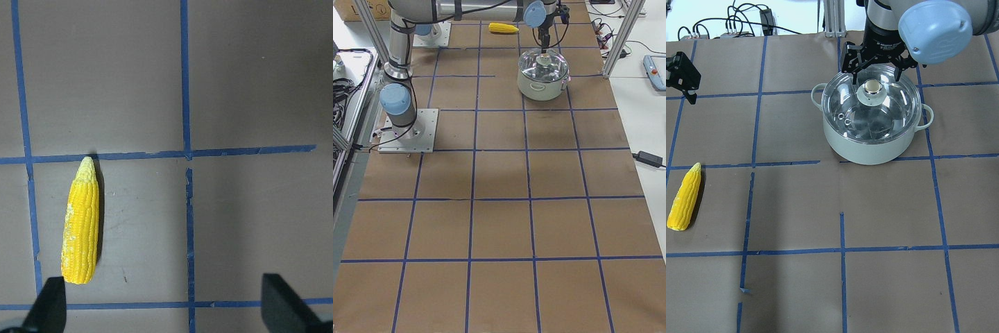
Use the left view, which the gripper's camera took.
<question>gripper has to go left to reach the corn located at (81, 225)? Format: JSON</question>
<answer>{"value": true}</answer>
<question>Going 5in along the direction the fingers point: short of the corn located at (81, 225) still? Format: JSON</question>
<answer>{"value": true}</answer>
